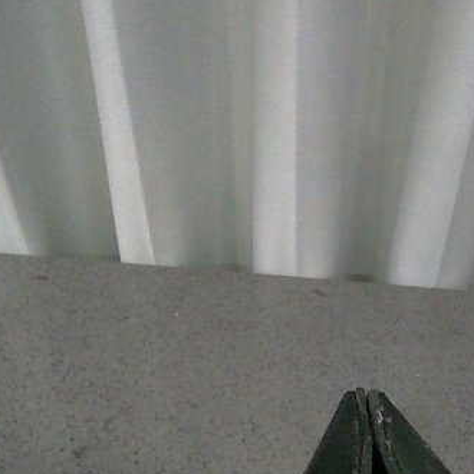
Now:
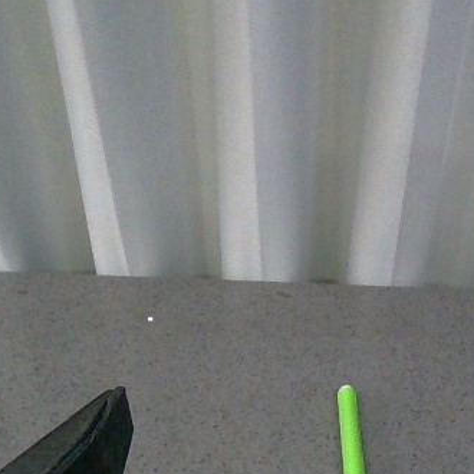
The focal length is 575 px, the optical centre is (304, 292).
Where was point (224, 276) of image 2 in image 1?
[256, 269]
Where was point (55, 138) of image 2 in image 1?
[81, 114]
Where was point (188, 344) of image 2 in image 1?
[216, 343]
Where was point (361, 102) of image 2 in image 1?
[415, 86]
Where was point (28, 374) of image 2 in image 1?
[44, 370]
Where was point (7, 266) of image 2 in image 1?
[28, 249]
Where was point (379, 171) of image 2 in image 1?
[432, 163]
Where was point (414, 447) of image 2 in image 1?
out of view
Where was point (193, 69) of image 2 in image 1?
[232, 43]
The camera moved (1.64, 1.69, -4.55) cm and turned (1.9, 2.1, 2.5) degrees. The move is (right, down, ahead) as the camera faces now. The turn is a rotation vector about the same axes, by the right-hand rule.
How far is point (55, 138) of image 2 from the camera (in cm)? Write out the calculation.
Match in image 1: (81, 114)
Lens distortion: small
With the camera's turn undone = (81, 114) rotated by (-1.9, -2.1, -2.5) degrees = (51, 143)
Parallax in y = 143 − 138 = 5 px, too small to triangulate
Depth ≈ 60.6 cm
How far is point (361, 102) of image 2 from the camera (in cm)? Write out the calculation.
Match in image 1: (415, 86)
Lens distortion: small
With the camera's turn undone = (415, 86) rotated by (-1.9, -2.1, -2.5) degrees = (384, 104)
Parallax in x = 384 − 361 = 23 px
Pixels from centre = 384 − 304 = 80 px
Depth = (focal length × move right − pixels from centre × move ahead) / parallax = (575 × 1.64 − 80 × (-4.55)) / 23 = (943 − (-364)) / 23 = 1307 / 23 = 56.8 cm
